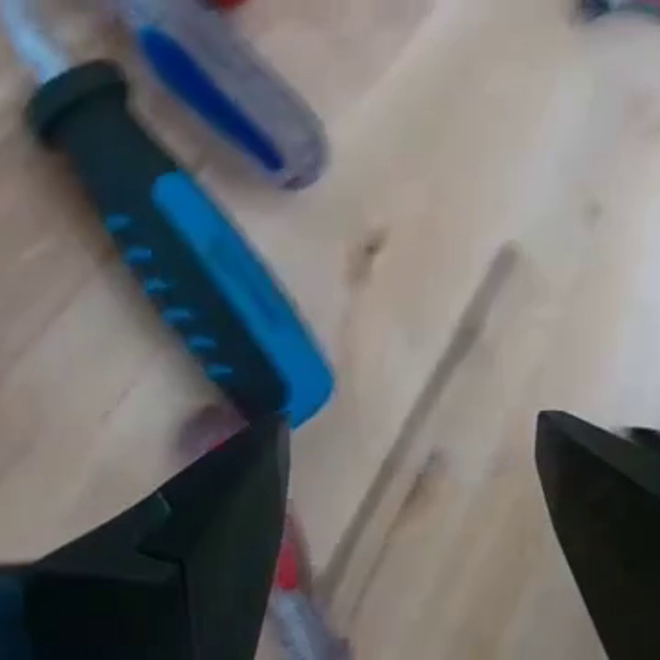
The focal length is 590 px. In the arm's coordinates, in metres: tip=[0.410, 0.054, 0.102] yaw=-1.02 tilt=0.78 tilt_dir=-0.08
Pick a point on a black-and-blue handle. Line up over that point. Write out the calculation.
Black-and-blue handle: at (211, 290)
Where the gripper would land: (230, 451)
Error right in the image: about -0.020 m
Error up in the image: about 0.042 m
Image right, in the arm's axes = (cos(yaw), sin(yaw)) = (cos(-1.02), sin(-1.02)) = (0.523, -0.852)
Image up, in the arm's axes = (-sin(yaw), cos(yaw)) = (0.852, 0.523)
Move = error right * image right + error up * image up = -0.020 * (0.523, -0.852) + 0.042 * (0.852, 0.523) = (0.025, 0.039) m
Goal = tip + move = (0.410, 0.054) + (0.025, 0.039) = (0.435, 0.093) m
Distance to move = sqrt(0.025^2 + 0.039^2) = 0.046 m
Lined up before the move (within 0.02 m)? 0.046 >= 0.02, so no
